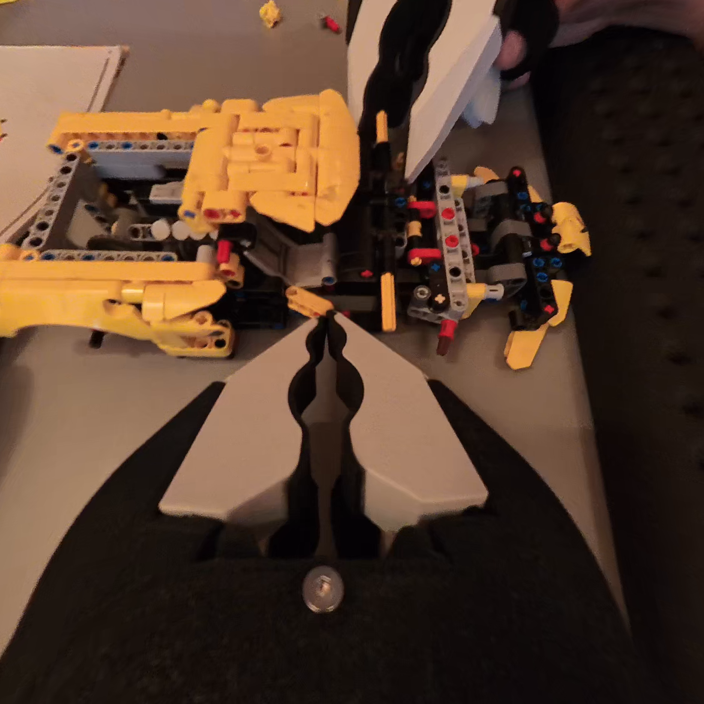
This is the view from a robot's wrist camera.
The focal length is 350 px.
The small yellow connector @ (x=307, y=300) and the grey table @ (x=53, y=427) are 13 cm apart.
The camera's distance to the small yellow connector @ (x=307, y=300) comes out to 15 cm.
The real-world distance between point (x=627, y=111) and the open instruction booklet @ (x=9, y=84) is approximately 41 cm.
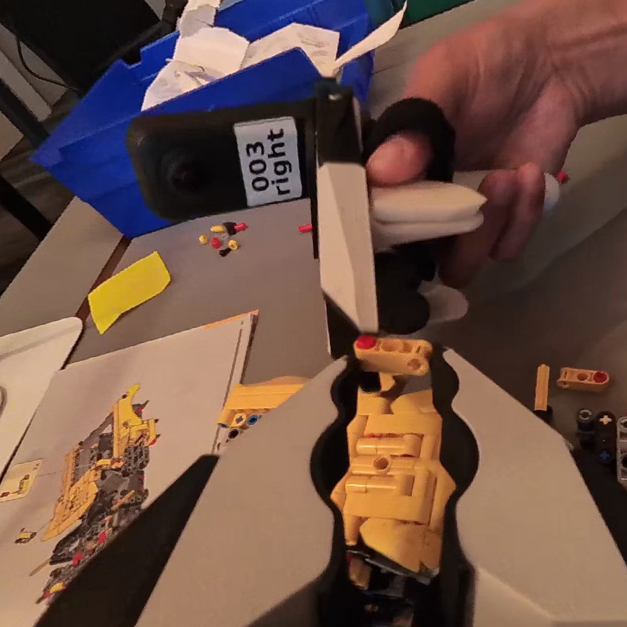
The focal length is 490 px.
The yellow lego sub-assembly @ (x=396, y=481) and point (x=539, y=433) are 8 cm apart.
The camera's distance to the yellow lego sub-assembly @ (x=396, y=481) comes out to 16 cm.
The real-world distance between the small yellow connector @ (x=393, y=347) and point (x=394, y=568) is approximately 8 cm.
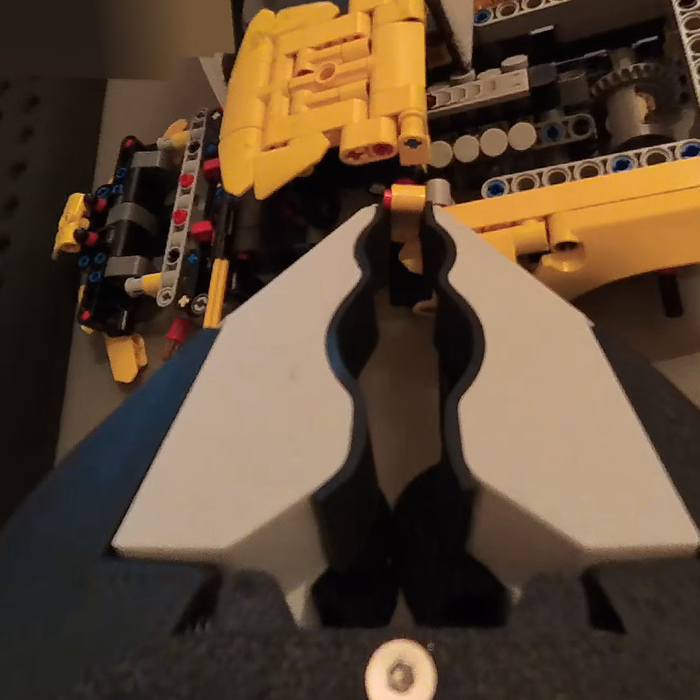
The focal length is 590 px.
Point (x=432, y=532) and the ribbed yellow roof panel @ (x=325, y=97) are 12 cm apart.
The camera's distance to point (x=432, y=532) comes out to 17 cm.
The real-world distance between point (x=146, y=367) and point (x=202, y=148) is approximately 9 cm.
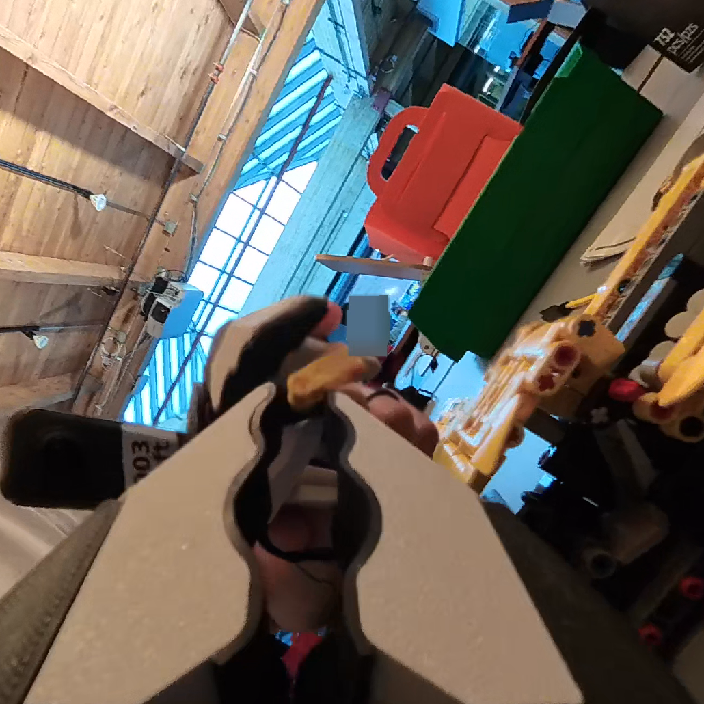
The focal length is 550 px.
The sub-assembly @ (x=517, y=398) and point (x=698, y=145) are 18 cm apart.
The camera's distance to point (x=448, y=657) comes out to 6 cm.
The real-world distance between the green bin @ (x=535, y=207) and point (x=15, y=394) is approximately 501 cm.
